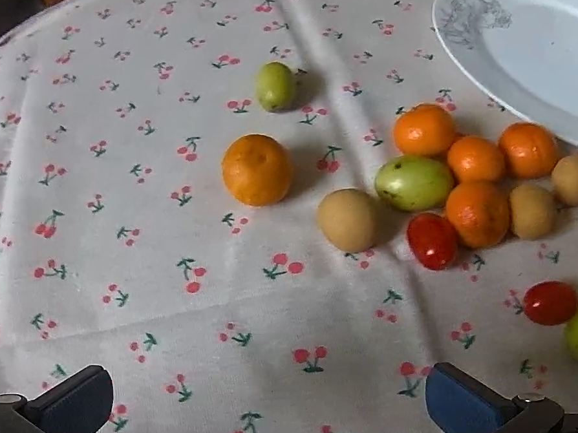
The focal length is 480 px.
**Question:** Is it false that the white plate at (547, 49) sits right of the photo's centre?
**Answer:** no

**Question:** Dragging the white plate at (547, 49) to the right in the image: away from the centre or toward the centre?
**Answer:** away from the centre

